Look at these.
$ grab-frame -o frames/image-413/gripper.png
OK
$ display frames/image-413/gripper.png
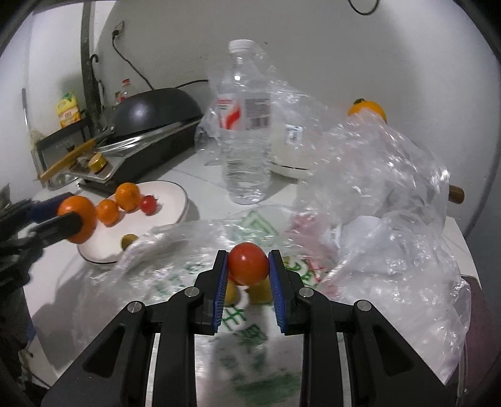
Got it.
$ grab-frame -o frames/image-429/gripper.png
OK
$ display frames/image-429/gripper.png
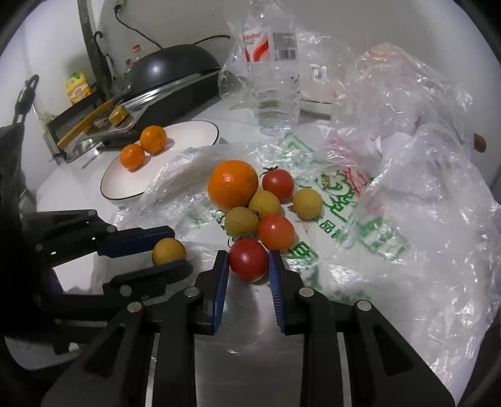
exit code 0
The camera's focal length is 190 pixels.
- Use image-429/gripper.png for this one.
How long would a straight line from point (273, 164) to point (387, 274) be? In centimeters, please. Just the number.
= 14.5
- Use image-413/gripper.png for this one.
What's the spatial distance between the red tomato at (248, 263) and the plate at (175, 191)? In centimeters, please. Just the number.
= 20.1
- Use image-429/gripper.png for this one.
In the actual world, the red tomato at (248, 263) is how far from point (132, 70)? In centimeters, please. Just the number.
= 56.8
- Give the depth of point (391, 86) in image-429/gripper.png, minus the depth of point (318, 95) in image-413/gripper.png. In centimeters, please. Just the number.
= -32.3
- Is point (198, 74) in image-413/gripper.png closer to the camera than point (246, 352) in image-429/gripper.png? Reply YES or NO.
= NO
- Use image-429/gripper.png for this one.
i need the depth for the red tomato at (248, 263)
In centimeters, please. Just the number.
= 10.9
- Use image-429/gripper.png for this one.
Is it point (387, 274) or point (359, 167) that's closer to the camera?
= point (387, 274)
